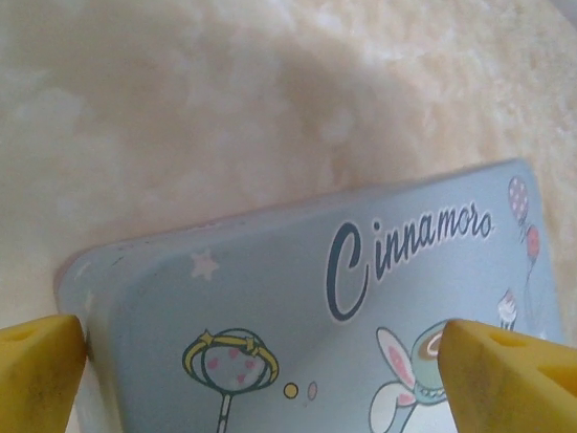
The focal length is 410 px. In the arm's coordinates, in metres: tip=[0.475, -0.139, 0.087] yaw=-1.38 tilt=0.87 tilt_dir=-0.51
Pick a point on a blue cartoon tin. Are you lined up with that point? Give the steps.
Blue cartoon tin: at (294, 320)
Going straight down, the gripper lands at: (262, 338)
Offset right in the image ≈ 0.004 m
Offset up in the image ≈ 0.004 m
Image right, in the arm's axes = (cos(yaw), sin(yaw)) = (cos(-1.38), sin(-1.38)) = (0.190, -0.982)
Image up, in the arm's axes = (-sin(yaw), cos(yaw)) = (0.982, 0.190)
Move = offset right × image right + offset up × image up = 0.004 × (0.190, -0.982) + 0.004 × (0.982, 0.190) = (0.005, -0.003) m
Goal = tip + move = (0.475, -0.139) + (0.005, -0.003) = (0.480, -0.142) m
Distance to move = √(0.005² + (-0.003)²) = 0.006 m
Lined up (within 0.02 m)? 0.006 < 0.02, so yes
